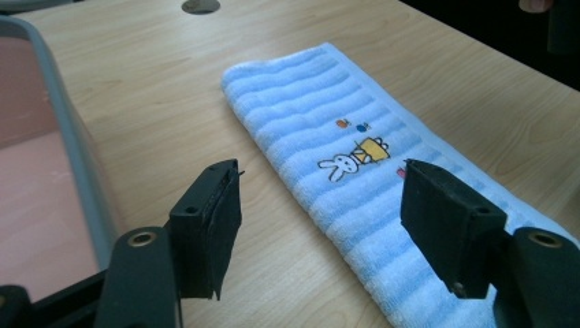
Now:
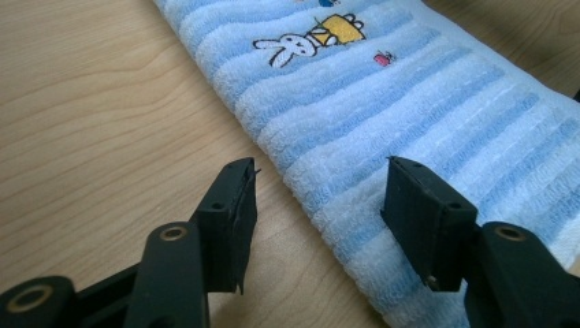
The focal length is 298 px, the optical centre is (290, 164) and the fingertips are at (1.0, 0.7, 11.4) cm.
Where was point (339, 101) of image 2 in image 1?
[376, 205]
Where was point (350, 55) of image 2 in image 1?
[381, 170]
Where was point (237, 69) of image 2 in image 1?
[310, 183]
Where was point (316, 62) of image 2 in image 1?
[359, 177]
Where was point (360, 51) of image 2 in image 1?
[387, 167]
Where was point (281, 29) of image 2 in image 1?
[333, 151]
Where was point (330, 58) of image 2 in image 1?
[367, 173]
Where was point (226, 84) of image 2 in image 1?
[303, 193]
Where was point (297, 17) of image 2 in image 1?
[343, 140]
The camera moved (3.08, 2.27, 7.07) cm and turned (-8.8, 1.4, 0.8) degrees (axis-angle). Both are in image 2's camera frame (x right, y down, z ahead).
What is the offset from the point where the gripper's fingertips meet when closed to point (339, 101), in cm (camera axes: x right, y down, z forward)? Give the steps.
Same point in image 1: (376, 205)
Lens distortion: small
Without the rotation = (376, 205) rotated by (8.8, -1.4, -0.8) degrees = (368, 158)
Disparity in y = 158 − 101 = 57 px
Pixels from centre = 158 − 164 = -6 px
Depth = (focal length × move down − pixels from centre × move ahead) ÷ disparity = (298 × 2.27 − (-6) × 7.07) ÷ 57 = (676.46 − (-42.42)) ÷ 57 = 718.88 ÷ 57 = 12.6 cm
Right of the camera = (x − centre x) × depth ÷ focal length = (339 − 290) × 12.6 ÷ 298 = 2.1 cm
Down from the camera = (y − centre y) × depth ÷ focal length = (101 − 164) × 12.6 ÷ 298 = -2.7 cm
Offset = (right, down, depth) − fingertips = (2.1, -2.7, 12.6) − (1.0, 0.7, 11.4) = (1.1, -3.4, 1.2) cm
Between the fingers? no
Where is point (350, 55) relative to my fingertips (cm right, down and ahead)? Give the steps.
Same point in image 1: (381, 170)
Lens distortion: small
Without the rotation = (381, 170) rotated by (8.8, -1.4, -0.8) degrees = (374, 123)
Disparity in y = 123 − 55 = 68 px
Pixels from centre = 123 − 164 = -41 px
Depth = (focal length × move down − pixels from centre × move ahead) ÷ disparity = (298 × 2.27 − (-41) × 7.07) ÷ 68 = (676.46 − (-289.87)) ÷ 68 = 966.33 ÷ 68 = 14.2 cm
Right of the camera = (x − centre x) × depth ÷ focal length = (350 − 290) × 14.2 ÷ 298 = 2.9 cm
Down from the camera = (y − centre y) × depth ÷ focal length = (55 − 164) × 14.2 ÷ 298 = -5.2 cm
Offset = (right, down, depth) − fingertips = (2.9, -5.2, 14.2) − (1.0, 0.7, 11.4) = (1.9, -5.9, 2.8) cm
Between the fingers? no
